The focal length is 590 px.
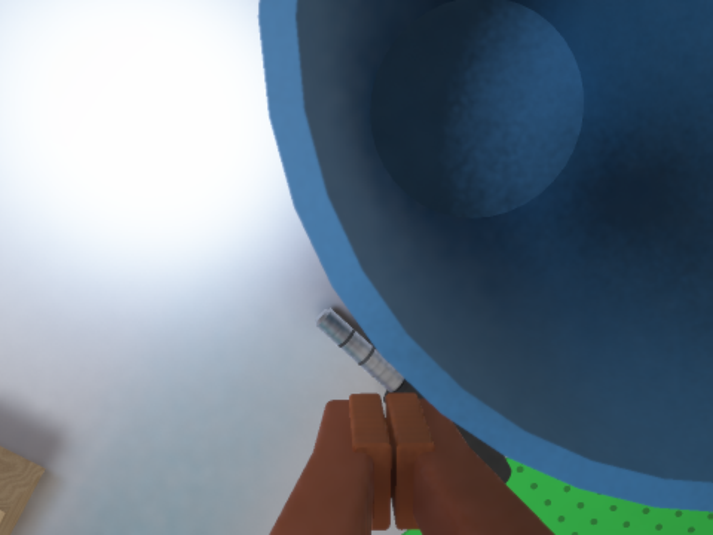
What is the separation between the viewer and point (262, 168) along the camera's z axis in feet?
0.518

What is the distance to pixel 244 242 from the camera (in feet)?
0.530

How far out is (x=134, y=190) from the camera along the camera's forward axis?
0.157 metres

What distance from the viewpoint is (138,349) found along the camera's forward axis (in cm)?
16.6

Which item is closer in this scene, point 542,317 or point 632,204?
point 542,317

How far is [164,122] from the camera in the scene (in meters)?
0.154

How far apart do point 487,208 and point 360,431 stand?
0.266ft

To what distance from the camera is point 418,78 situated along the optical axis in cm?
15.1

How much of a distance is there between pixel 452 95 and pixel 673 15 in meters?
0.052

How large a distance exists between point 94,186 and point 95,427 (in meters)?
0.071

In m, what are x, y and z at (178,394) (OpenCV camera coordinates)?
(-0.052, 0.037, 0.169)

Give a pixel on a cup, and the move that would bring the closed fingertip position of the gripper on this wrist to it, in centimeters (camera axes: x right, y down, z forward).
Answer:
(571,225), offset (4.3, -4.2, 1.6)

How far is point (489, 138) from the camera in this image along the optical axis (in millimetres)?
155

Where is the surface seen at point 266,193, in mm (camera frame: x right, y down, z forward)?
(-25, -20, 159)

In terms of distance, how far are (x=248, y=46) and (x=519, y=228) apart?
8.3 centimetres

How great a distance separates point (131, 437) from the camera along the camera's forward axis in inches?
6.74
